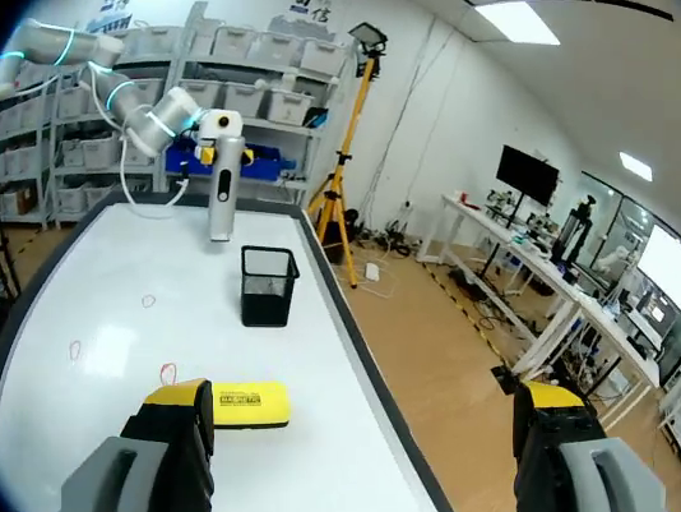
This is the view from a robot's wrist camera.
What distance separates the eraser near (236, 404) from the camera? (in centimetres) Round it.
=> 24 centimetres
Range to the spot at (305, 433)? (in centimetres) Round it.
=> 26 centimetres
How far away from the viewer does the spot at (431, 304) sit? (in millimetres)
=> 2047 millimetres
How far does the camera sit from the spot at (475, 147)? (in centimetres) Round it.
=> 282 centimetres
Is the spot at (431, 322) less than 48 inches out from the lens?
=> no
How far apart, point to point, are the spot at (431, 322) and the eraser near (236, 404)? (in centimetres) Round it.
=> 180 centimetres
